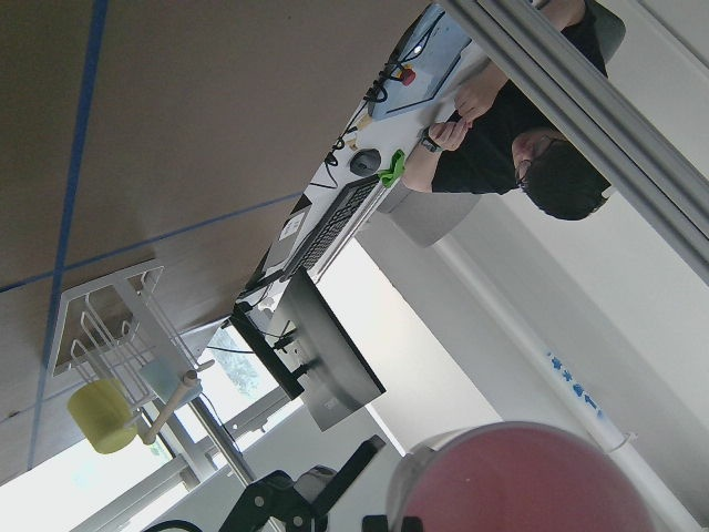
the camera and the surface at 403,44 more than 1000 mm apart? Answer yes or no.
No
How far is the surface at 696,108 to the surface at 347,172?
1670 mm
Checking: how far is the surface at 123,289 from the surface at 240,235?
226 mm
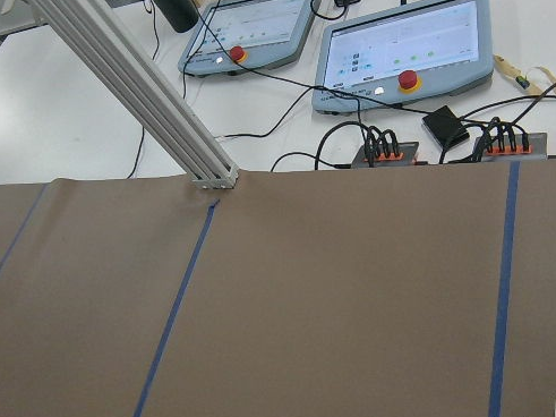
the camera and the surface at 524,156 more than 400 mm apart? Answer yes or no.
Yes
How far is the surface at 79,163 to the surface at 169,146?
547 mm
Checking: how far is the surface at 458,289 from the surface at 524,156?
241 mm
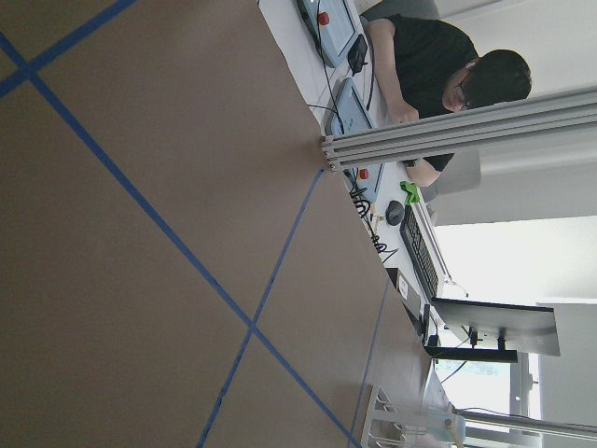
the camera and the surface at 493,90 more than 3000 mm apart? Answer yes or no.
No
How far is the surface at 407,32 to the surface at 529,243?
1676 mm
Checking: how far is the surface at 62,266 from the surface at 397,288?
996 mm
